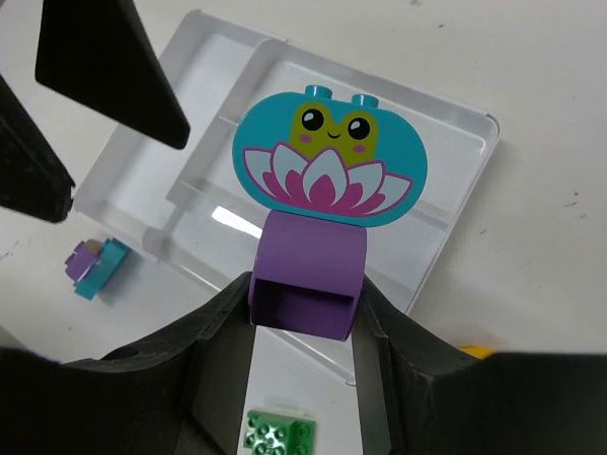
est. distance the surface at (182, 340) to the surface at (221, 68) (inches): 17.9
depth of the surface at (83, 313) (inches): 17.8
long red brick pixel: Not in this picture
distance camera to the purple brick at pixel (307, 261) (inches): 4.5
